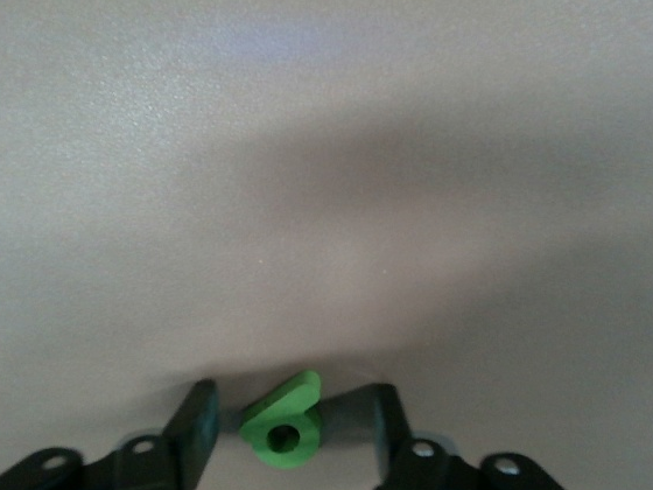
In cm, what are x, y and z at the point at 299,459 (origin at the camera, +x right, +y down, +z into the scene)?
(-0.9, 7.2, 15.2)

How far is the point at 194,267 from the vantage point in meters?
0.146

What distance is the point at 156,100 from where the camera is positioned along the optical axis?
134 mm

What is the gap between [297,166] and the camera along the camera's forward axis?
0.137 m

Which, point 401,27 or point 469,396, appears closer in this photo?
point 401,27

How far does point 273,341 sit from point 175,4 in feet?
0.350

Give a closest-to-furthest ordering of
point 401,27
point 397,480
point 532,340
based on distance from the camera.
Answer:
point 397,480 < point 401,27 < point 532,340

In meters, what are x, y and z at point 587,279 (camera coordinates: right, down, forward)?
(0.083, 0.011, 0.142)

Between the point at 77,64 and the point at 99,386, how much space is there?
0.106 m

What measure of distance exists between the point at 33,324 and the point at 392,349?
12.2 centimetres

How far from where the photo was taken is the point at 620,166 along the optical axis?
0.134 meters

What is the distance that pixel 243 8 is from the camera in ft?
0.417

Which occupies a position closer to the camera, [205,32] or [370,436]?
[205,32]

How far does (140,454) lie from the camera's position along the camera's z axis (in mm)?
112

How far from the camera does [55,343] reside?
15.4 cm

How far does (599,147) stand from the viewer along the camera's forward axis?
133 mm

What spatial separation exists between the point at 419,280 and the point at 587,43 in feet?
0.273

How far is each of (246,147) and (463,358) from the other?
3.85 inches

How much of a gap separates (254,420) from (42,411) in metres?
0.079

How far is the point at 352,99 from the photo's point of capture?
0.433 ft

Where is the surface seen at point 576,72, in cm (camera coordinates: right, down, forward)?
(7.2, -4.9, 12.8)

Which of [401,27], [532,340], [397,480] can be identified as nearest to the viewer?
[397,480]

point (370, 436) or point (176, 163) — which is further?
point (370, 436)
